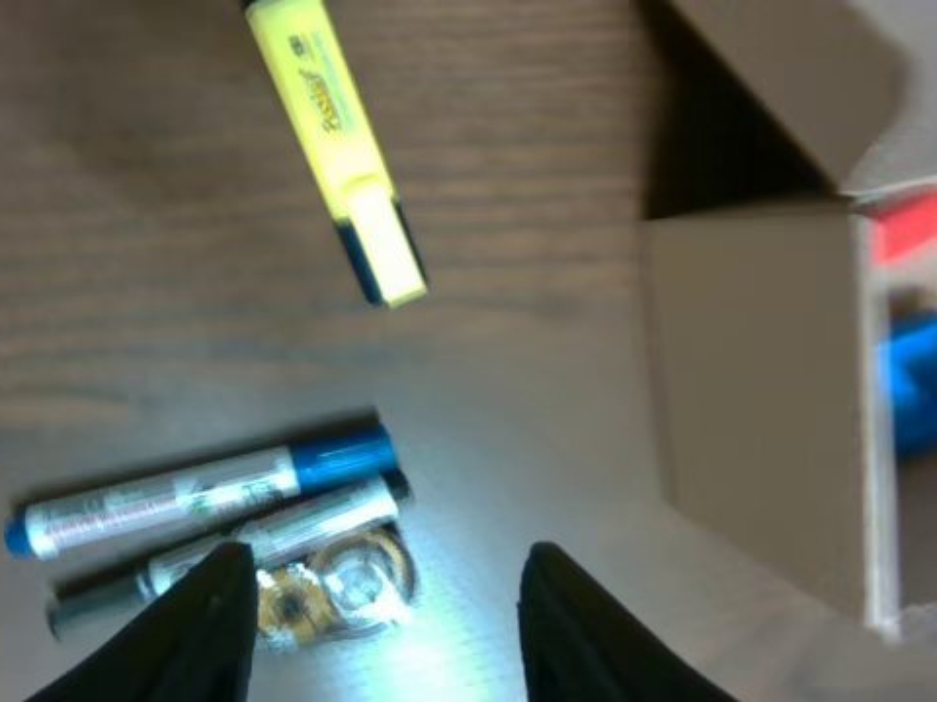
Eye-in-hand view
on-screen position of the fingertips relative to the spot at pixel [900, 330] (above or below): Below
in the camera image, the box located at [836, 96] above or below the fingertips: Above
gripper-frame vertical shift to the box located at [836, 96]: Up by 0.060 m
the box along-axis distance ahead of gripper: 0.108 m
